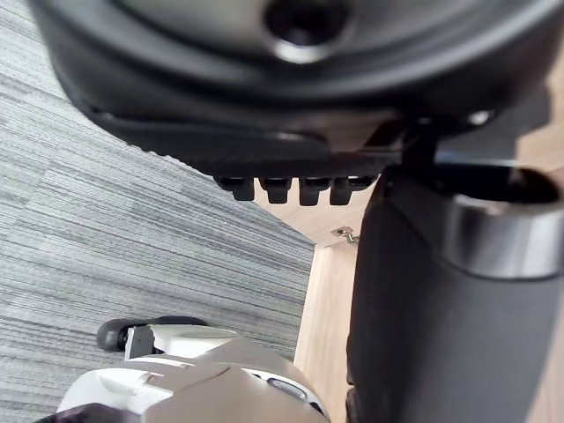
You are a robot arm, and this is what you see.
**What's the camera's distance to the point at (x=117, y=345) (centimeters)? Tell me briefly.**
47.4cm.

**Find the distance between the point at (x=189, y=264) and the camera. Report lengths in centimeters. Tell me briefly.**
I'd say 57.1cm.

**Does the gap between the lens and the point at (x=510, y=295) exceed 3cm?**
yes

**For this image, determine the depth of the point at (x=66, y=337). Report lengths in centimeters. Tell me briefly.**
45.6cm from the camera.

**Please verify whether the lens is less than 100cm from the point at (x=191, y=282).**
yes

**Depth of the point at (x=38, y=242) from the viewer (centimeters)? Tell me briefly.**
Roughly 46.0cm from the viewpoint.

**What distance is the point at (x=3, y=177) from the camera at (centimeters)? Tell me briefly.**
Estimated at 45.0cm.

